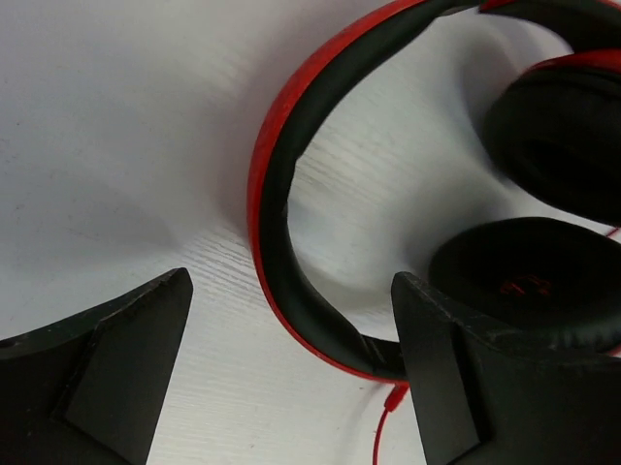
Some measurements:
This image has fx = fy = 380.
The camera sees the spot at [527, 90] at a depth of 15.3 centimetres.
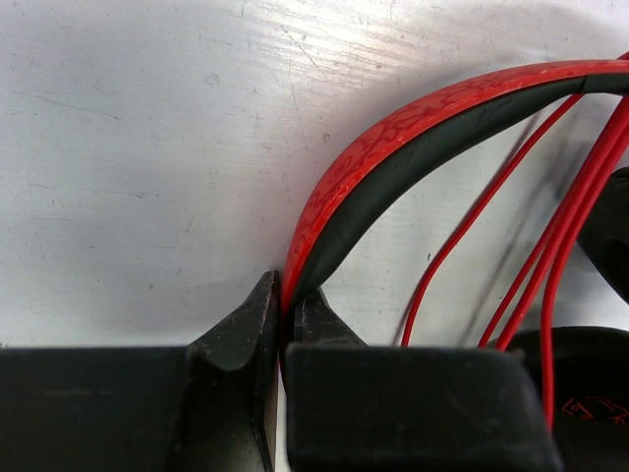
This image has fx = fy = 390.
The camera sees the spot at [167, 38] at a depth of 10.8 centimetres.
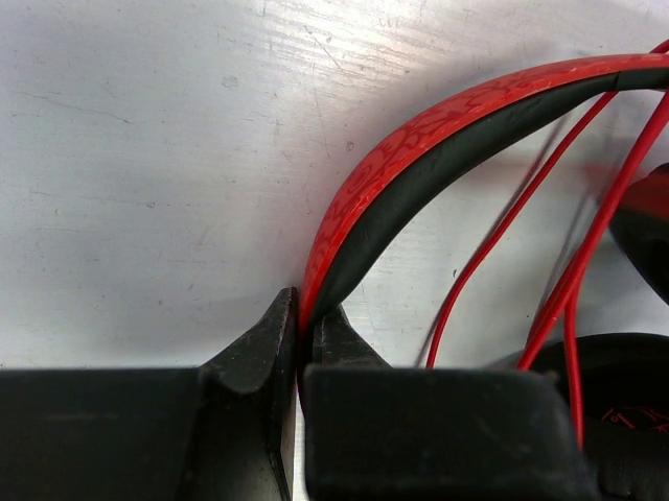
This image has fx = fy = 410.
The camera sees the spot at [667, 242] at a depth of 13.7 centimetres.
